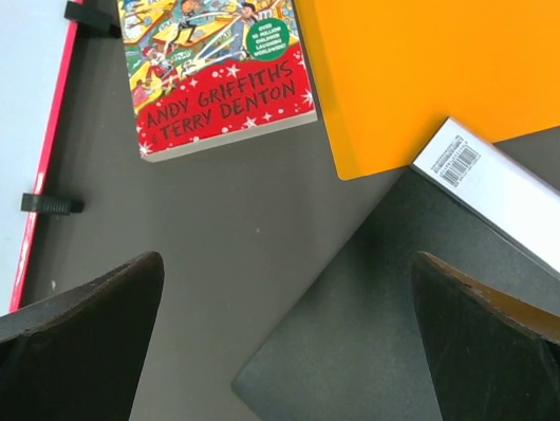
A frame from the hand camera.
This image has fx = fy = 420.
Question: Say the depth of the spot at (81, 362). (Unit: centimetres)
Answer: 9.4 centimetres

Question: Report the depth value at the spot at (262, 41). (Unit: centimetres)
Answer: 28.9 centimetres

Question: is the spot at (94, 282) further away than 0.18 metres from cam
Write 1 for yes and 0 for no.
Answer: 0

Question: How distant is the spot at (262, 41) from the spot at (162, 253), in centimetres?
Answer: 16.9 centimetres

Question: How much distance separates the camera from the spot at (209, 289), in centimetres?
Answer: 30.1 centimetres

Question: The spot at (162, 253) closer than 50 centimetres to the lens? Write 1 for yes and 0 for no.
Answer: 1

